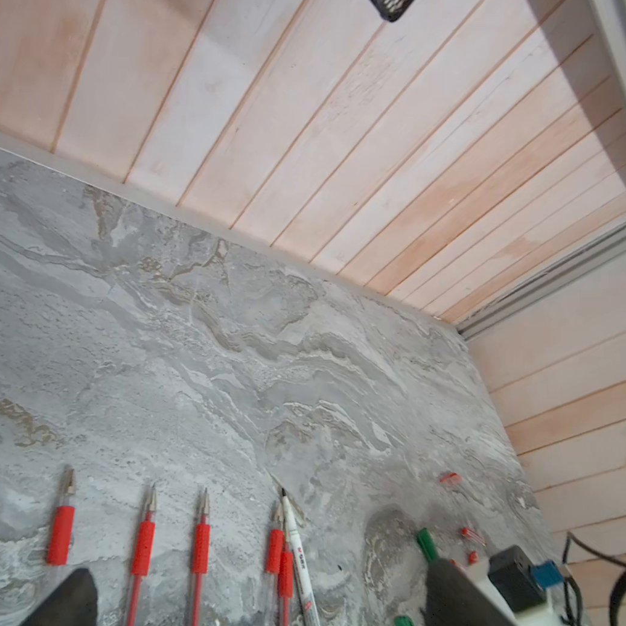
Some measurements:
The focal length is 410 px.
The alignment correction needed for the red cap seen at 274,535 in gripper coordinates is 0.4 in right and 7.2 in down.
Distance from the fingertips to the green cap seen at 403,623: 13.9 in.
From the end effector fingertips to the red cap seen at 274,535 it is 9.7 in.
